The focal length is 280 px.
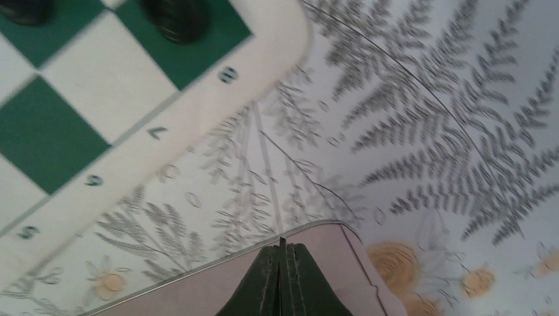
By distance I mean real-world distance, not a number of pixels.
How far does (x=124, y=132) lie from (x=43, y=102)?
3.1 centimetres

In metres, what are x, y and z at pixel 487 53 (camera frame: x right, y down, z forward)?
(0.088, -0.045, 0.119)

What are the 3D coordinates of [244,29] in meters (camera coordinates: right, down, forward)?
(-0.014, -0.050, 0.108)

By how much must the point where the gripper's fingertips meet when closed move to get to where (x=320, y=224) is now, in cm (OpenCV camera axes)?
(1.7, -0.2, 4.3)

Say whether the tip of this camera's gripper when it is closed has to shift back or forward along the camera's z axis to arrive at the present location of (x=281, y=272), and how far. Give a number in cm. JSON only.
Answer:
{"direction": "back", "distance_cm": 2.1}

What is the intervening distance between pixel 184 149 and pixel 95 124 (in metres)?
0.04

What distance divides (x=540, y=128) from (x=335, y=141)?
99 millimetres

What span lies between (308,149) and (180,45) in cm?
6.7

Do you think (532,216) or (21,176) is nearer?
(21,176)

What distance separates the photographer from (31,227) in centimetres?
12.5

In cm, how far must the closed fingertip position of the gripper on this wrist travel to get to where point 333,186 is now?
4.8

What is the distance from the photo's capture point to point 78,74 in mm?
108

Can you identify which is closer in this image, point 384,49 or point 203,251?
point 384,49

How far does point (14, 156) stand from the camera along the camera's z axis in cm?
11.5

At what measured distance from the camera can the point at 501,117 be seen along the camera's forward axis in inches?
5.05

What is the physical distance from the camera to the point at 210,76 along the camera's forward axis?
112 mm

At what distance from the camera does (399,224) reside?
14.2cm

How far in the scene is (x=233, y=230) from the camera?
13.5 centimetres

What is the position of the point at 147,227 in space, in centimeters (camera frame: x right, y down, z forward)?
(-6.2, 3.1, 13.1)

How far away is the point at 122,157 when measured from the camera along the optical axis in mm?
119

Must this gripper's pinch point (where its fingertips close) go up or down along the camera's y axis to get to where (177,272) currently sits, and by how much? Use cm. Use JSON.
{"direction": "down", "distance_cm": 2.2}

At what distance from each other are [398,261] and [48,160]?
0.17 meters

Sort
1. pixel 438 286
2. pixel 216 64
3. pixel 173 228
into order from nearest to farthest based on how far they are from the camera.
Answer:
pixel 216 64 → pixel 173 228 → pixel 438 286

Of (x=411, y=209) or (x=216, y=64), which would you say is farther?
(x=411, y=209)

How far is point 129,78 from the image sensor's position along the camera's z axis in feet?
0.36

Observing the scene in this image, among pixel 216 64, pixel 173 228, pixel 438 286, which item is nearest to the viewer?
pixel 216 64

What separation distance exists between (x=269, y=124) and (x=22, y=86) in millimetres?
96
